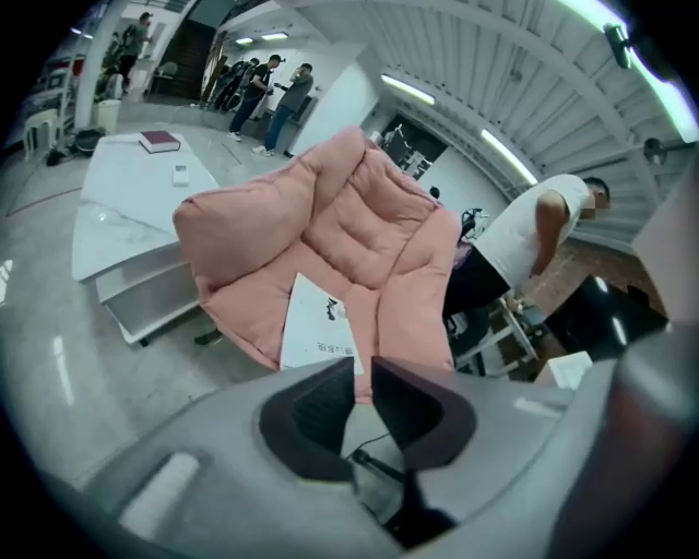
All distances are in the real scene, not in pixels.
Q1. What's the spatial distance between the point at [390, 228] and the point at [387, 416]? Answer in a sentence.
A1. The estimated distance from the point at [387, 416] to the point at [390, 228] is 59.7 centimeters.

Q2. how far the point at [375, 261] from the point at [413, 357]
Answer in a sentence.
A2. Between the point at [375, 261] and the point at [413, 357], the distance is 35.4 centimeters.

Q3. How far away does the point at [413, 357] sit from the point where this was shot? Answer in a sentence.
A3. From the viewpoint of this photo, the point at [413, 357] is 31.7 centimeters away.

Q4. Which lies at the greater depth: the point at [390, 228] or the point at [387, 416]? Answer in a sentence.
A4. Of the point at [390, 228] and the point at [387, 416], the one with the larger depth is the point at [390, 228].

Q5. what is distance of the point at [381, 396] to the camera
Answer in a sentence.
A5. From the viewpoint of this photo, the point at [381, 396] is 9.5 centimeters away.

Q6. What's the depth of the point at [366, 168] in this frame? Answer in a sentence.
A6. The range from the camera to the point at [366, 168] is 53.7 centimeters.

